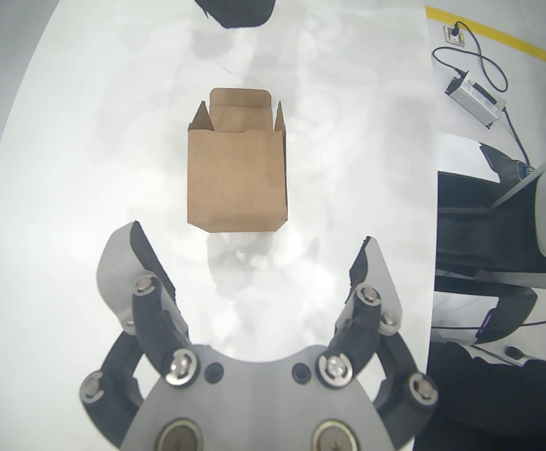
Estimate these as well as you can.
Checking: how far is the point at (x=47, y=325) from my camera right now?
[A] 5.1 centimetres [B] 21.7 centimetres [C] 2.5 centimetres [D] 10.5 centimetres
[B] 21.7 centimetres
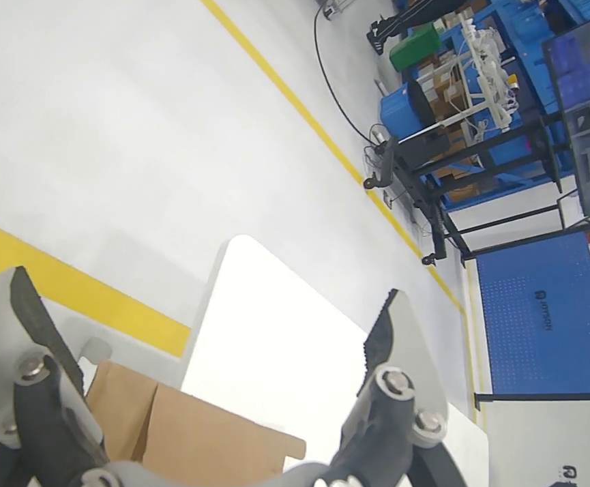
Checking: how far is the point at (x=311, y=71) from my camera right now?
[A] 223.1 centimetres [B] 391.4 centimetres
[A] 223.1 centimetres
